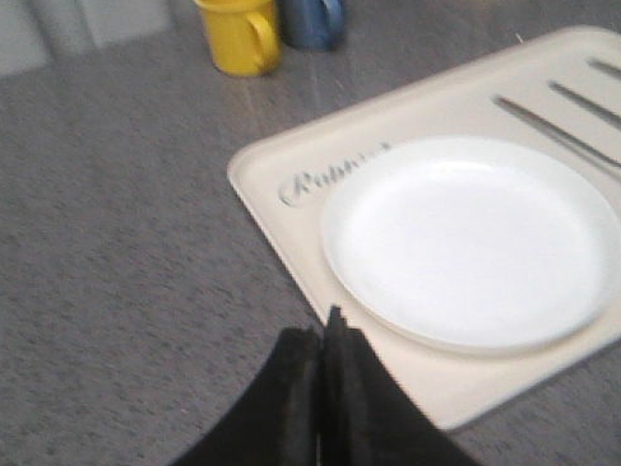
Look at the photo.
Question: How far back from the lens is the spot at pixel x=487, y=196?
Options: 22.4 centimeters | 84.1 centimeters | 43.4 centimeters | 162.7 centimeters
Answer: 43.4 centimeters

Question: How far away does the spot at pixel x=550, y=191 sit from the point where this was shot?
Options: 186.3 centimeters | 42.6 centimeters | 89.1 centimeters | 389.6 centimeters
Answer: 42.6 centimeters

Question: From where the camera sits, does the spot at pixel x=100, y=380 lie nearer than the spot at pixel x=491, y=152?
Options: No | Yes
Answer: Yes

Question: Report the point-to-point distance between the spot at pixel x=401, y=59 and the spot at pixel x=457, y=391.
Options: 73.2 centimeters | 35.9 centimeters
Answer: 35.9 centimeters

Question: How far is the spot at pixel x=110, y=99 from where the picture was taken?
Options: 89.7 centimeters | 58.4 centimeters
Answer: 58.4 centimeters

